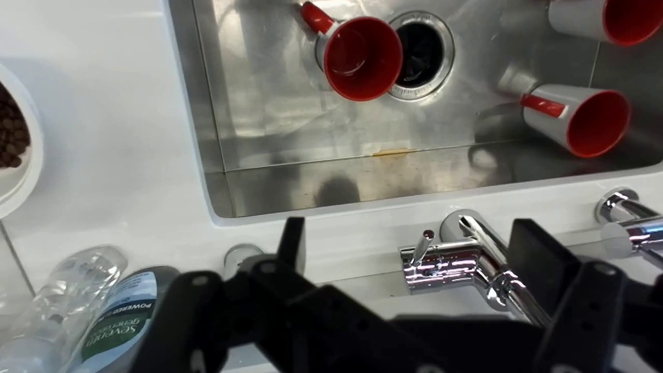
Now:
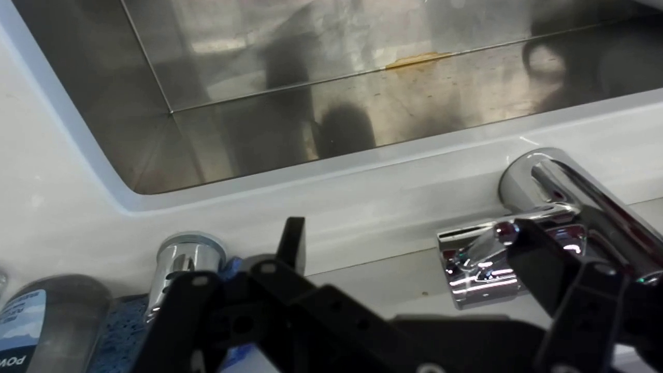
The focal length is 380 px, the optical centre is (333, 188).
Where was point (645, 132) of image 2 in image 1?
[526, 205]
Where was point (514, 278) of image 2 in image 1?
[446, 276]
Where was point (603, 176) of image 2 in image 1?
[505, 231]
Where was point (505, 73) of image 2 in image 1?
[452, 165]
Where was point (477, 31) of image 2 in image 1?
[434, 137]
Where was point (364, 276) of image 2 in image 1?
[353, 286]
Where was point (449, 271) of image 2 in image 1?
[406, 269]
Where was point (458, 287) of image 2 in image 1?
[411, 279]
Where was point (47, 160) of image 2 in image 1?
[182, 188]
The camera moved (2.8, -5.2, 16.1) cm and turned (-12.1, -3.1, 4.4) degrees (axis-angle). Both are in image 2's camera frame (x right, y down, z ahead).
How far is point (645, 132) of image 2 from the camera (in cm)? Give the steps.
In image 1: (526, 205)
Lens distortion: small
Without the rotation = (526, 205) rotated by (12.1, 3.1, -4.4) degrees = (554, 107)
Shift in x = 554 - 645 = -91 px
Pixels from centre = 554 - 333 = 221 px
Depth = (focal length * move right - pixels from centre * move ahead) / shift = (380 * 2.8 - 221 * 16.1) / (-91) = (1064 - 3558.1) / (-91) = -2494.1 / (-91) = 27.4 cm
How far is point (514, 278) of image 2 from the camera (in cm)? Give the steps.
In image 1: (446, 276)
Lens distortion: small
Without the rotation = (446, 276) rotated by (12.1, 3.1, -4.4) degrees = (469, 186)
Shift in y = 186 - 278 = -92 px
Pixels from centre = 186 - 188 = -2 px
Depth = (focal length * move down - pixels from centre * move ahead) / shift = (380 * (-5.2) - (-2) * 16.1) / (-92) = (-1976 - (-32.2)) / (-92) = -1943.8 / (-92) = 21.1 cm
